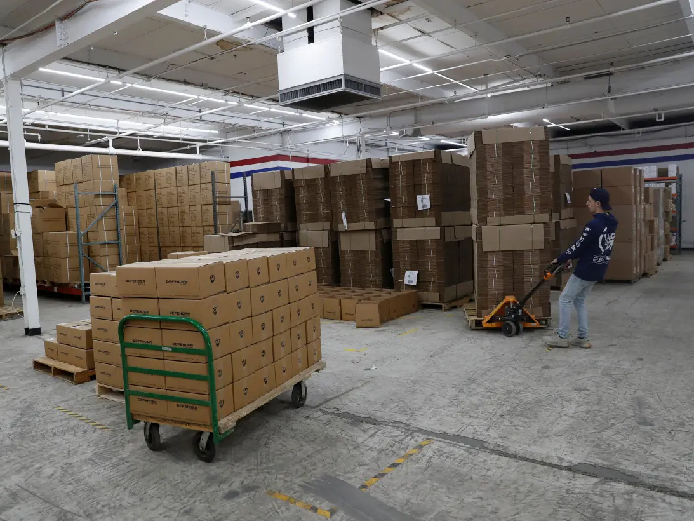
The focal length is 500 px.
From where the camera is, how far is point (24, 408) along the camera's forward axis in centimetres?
469

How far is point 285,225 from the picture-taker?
32.1 ft

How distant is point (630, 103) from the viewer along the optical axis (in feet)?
39.7

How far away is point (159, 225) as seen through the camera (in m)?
13.6

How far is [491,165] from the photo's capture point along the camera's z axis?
6.58 metres

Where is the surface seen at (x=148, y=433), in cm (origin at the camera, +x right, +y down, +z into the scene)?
(-144, 126, 362)

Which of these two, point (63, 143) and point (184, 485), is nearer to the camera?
point (184, 485)

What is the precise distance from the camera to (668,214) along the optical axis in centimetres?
1524

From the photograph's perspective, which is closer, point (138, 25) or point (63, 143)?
point (138, 25)

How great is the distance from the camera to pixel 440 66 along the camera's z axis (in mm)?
10906

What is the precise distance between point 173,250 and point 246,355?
1071 centimetres

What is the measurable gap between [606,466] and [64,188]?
1269 cm

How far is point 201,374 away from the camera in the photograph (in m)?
3.26

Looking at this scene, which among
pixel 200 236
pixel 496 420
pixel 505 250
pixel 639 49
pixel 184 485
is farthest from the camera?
pixel 200 236

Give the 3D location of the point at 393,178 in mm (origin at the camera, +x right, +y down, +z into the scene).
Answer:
(782, -1377, 8439)

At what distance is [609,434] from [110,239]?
11.1 m

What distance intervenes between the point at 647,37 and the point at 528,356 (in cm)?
758

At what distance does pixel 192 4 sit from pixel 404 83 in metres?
5.99

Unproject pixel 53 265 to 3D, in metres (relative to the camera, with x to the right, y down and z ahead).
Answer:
(-6.85, 0.13, 11.57)

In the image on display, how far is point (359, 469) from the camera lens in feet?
10.6

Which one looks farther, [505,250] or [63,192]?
[63,192]

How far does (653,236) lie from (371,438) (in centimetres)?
1130

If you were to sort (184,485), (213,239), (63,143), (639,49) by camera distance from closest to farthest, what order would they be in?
1. (184,485)
2. (213,239)
3. (639,49)
4. (63,143)
